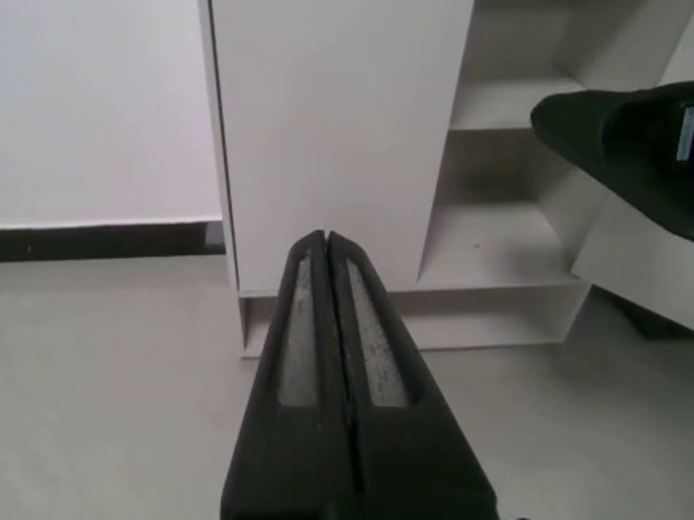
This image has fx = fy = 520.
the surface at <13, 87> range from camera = 65.9 cm
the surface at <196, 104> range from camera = 71.7 cm
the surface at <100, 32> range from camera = 64.0 cm
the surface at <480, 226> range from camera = 76.6 cm
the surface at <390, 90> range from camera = 49.7 cm
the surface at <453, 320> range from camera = 79.0 cm
